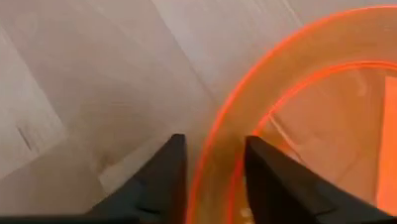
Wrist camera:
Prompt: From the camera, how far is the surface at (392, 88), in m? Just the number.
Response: 0.135

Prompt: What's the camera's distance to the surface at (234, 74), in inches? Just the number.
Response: 5.1

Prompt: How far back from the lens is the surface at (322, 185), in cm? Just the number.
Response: 7.2

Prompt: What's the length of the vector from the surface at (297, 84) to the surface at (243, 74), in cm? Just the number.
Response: 2.2

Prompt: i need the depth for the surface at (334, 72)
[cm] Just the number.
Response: 13.2

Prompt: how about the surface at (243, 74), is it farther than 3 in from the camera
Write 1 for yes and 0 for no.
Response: 1

